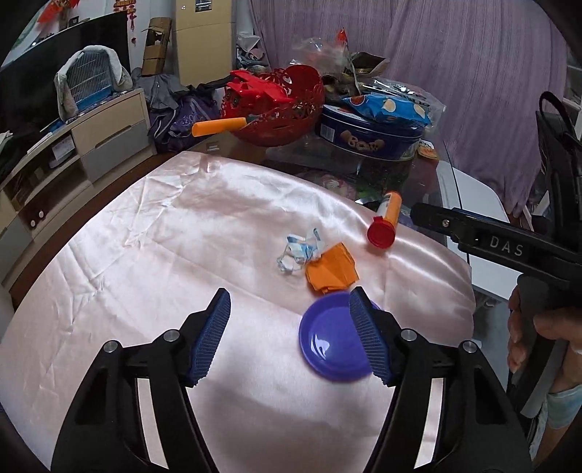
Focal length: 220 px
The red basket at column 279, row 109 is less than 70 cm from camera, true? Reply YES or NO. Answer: YES
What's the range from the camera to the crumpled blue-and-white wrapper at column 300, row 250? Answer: 23.4 cm
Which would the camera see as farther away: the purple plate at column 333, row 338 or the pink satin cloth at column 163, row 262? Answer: the pink satin cloth
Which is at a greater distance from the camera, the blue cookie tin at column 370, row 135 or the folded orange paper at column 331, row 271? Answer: the blue cookie tin
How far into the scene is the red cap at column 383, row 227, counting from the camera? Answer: 21.6 cm
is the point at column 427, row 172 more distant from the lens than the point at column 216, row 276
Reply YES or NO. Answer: YES
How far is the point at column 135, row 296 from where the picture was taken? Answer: 18.3 cm
